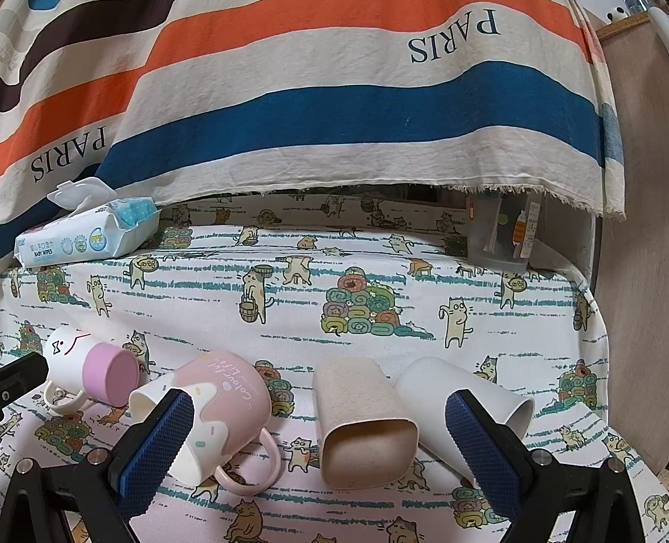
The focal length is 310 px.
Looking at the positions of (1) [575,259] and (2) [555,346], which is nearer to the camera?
(2) [555,346]

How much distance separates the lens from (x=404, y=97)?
284 mm

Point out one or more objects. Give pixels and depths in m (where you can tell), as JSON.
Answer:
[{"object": "beige cup", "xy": [360, 425], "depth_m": 0.184}, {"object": "white cup", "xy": [429, 393], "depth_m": 0.223}, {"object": "pink mug", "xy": [216, 405], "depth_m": 0.180}, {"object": "cat-print cloth", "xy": [370, 266], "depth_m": 0.285}, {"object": "striped cloth", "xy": [320, 92], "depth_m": 0.281}, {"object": "clear container", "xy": [499, 236]}]

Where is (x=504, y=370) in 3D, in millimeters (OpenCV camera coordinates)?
(193, 107, 294)

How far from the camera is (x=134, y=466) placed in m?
0.055

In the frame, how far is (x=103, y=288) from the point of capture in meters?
0.273

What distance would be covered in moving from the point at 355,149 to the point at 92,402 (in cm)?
39.9

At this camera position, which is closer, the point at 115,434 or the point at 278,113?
the point at 115,434

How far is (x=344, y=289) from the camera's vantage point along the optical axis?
0.928 ft

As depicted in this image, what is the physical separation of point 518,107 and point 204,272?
32.5 centimetres

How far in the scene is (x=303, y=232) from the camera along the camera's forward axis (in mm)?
376

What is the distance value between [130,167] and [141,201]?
51 millimetres

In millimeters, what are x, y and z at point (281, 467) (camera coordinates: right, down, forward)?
(-42, 156, 206)

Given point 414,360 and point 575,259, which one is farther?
point 575,259

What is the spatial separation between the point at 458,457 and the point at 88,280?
41.4cm

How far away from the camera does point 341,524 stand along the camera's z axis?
5.99 inches

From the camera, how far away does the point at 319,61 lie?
27.1cm

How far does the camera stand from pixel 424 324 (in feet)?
0.943
